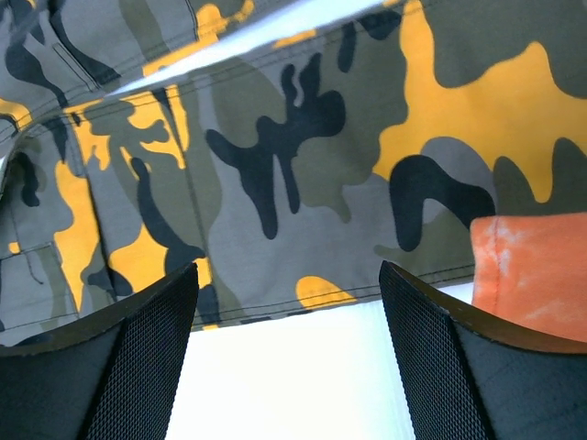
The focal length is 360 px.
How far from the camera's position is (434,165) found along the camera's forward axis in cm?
23.1

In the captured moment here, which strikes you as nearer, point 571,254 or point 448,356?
point 448,356

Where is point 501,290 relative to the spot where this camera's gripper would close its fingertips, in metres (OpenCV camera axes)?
(0.102, 0.012, 0.020)

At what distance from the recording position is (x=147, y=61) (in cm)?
27.6

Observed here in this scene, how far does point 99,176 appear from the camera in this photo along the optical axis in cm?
30.4

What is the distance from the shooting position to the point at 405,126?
0.23 meters

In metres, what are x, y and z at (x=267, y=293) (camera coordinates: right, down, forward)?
(-0.019, 0.056, 0.278)

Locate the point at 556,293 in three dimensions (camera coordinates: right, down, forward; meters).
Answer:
(0.111, 0.031, 0.148)

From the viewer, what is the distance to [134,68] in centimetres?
28.0

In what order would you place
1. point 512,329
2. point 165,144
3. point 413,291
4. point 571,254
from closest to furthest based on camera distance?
point 512,329 < point 413,291 < point 571,254 < point 165,144

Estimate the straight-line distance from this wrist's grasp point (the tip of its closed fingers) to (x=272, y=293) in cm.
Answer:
13.3

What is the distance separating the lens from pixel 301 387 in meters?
0.28

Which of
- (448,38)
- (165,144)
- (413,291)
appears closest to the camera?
(413,291)

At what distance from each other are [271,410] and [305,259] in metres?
0.14

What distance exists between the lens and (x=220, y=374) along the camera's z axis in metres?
0.30

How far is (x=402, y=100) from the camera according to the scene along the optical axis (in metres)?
0.23

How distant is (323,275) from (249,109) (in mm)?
132

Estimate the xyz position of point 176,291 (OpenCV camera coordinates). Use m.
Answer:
(-0.039, 0.024, 0.121)

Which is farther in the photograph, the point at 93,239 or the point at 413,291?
the point at 93,239

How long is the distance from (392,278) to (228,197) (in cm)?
17.1

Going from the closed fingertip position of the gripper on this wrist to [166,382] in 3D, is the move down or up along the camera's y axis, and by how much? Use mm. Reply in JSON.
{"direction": "down", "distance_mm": 30}

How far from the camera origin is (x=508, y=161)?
21.9 cm

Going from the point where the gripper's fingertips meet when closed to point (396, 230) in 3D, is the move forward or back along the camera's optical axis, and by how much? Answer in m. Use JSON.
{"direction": "forward", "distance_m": 0.094}

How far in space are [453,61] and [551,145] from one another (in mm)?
77

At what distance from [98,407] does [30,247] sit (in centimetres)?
33.6

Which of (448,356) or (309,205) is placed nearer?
(448,356)
